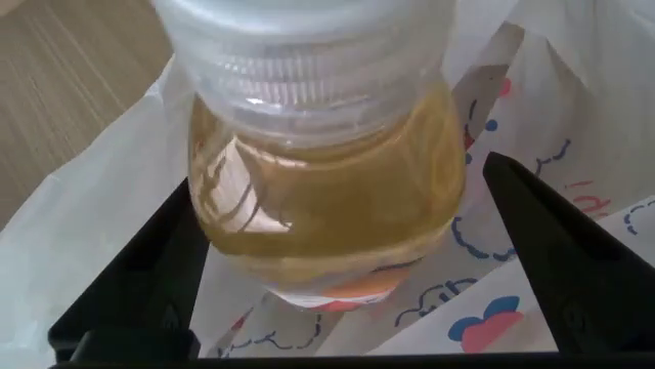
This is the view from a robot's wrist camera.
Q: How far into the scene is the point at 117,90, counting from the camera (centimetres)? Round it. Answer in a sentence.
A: The point at 117,90 lies at roughly 24 cm from the camera.
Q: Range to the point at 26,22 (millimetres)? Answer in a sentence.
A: Measured from the camera, the point at 26,22 is 282 mm away.
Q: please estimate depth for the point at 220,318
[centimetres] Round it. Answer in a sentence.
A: Along the camera's viewing axis, the point at 220,318 is 17 cm out.
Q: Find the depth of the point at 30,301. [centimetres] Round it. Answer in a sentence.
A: The point at 30,301 sits 19 cm from the camera.
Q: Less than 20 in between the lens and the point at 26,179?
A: yep
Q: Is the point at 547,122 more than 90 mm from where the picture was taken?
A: yep
